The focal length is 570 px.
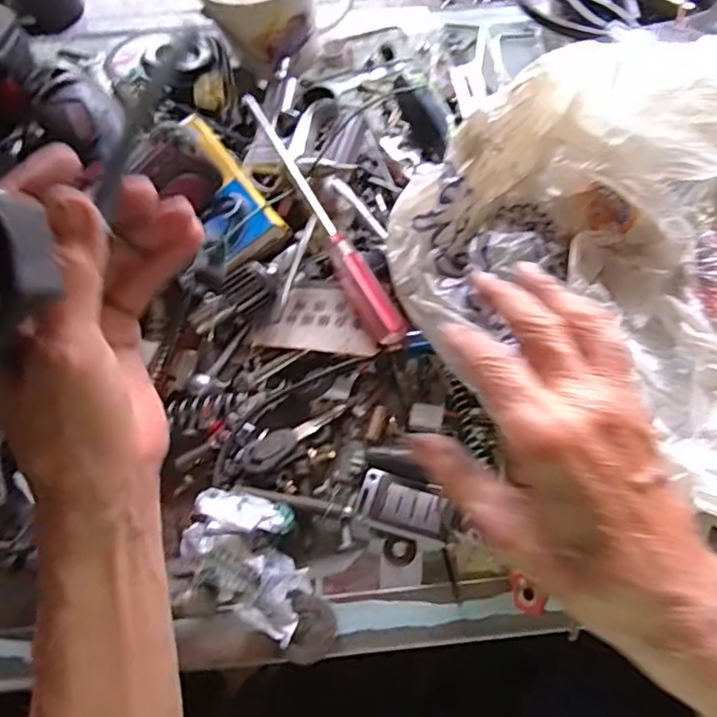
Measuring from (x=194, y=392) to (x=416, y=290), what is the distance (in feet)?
0.501

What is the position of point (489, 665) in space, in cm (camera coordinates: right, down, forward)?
(25.2, 57.2, 108.9)

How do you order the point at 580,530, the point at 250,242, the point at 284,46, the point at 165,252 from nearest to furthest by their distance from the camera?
the point at 580,530, the point at 165,252, the point at 250,242, the point at 284,46

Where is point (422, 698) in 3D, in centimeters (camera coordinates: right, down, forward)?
(12.7, 62.9, 110.7)

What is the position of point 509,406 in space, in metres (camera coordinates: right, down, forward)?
(0.057, 0.018, 0.210)

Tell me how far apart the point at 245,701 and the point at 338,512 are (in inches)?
37.76

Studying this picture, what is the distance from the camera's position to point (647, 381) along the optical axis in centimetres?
29.7

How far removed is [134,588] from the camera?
27.1 cm

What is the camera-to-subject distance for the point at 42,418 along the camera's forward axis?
0.226m

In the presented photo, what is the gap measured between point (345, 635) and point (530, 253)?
0.243 meters

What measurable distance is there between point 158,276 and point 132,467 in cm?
9.0

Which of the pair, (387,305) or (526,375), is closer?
(526,375)

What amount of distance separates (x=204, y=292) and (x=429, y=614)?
234mm

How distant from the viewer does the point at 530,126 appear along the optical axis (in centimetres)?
35.1

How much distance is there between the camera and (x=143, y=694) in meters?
0.279

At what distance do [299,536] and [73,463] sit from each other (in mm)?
145

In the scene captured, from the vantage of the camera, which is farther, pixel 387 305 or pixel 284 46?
pixel 284 46

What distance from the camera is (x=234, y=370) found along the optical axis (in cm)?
39.3

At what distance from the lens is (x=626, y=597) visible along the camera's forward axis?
0.638 feet

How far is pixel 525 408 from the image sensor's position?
0.205m

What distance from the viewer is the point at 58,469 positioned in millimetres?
235

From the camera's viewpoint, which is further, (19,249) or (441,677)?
(441,677)

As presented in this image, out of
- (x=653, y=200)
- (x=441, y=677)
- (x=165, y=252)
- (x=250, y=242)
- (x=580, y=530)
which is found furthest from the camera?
(x=441, y=677)
